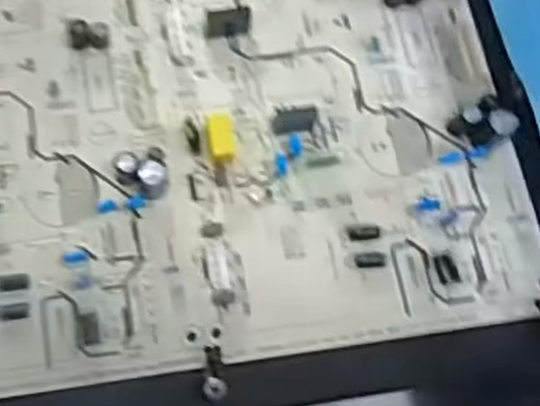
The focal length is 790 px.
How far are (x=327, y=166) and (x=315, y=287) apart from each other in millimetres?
53

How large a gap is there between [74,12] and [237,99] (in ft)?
0.283

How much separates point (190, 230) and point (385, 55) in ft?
0.396

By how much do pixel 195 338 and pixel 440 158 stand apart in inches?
5.19

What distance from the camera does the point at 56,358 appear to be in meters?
0.313

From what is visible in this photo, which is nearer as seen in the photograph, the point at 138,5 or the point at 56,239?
the point at 56,239

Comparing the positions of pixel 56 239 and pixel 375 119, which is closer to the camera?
pixel 56 239

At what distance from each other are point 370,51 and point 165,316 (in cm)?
15.1

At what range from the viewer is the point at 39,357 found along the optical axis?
1.024 ft

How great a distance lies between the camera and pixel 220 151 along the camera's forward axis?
1.092ft

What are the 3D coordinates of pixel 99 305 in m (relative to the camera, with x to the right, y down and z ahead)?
(-0.070, 0.042, 0.319)

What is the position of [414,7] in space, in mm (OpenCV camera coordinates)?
(66, -91, 372)

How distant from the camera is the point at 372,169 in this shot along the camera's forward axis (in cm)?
35.1

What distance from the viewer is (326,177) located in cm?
34.7

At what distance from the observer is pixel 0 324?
31.1 centimetres

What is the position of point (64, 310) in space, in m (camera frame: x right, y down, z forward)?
(-0.084, 0.044, 0.317)

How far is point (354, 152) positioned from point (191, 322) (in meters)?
0.102

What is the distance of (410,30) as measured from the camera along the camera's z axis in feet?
1.213

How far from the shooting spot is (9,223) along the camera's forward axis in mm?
322

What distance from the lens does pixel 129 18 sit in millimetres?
354
